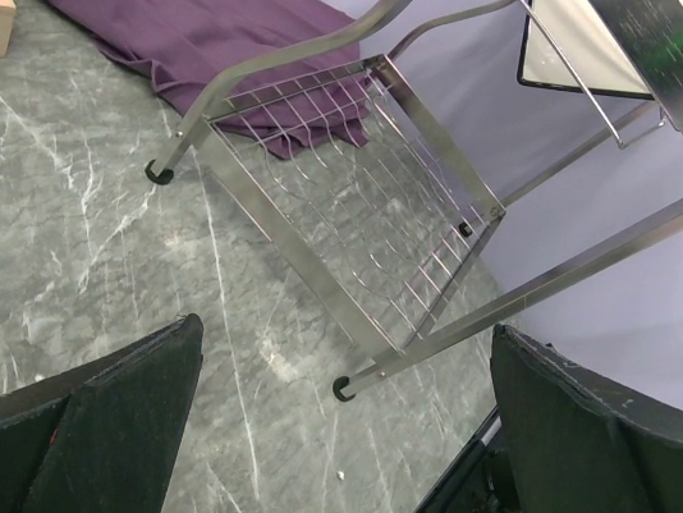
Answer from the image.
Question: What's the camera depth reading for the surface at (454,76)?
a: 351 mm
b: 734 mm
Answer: b: 734 mm

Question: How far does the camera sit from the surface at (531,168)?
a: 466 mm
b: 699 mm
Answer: b: 699 mm

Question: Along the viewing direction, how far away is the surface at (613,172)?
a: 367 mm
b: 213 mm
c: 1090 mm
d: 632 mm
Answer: d: 632 mm

